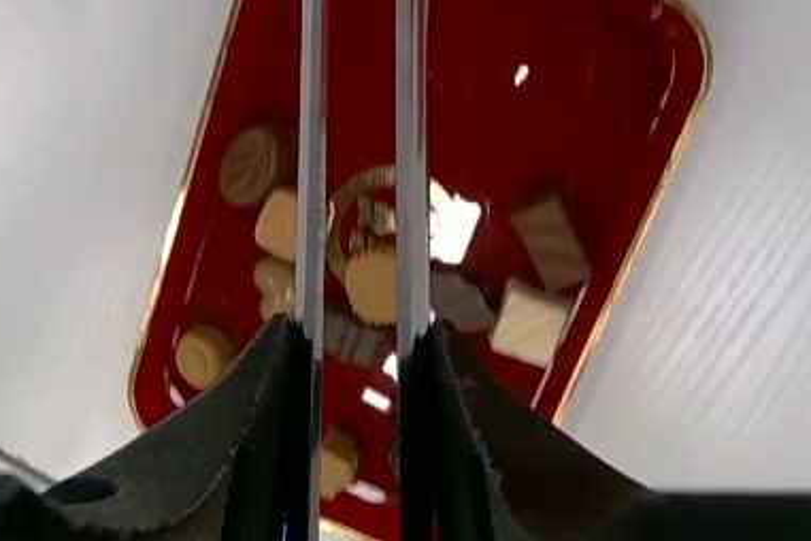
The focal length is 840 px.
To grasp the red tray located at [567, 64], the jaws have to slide right.
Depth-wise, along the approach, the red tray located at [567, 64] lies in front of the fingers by 16 cm.
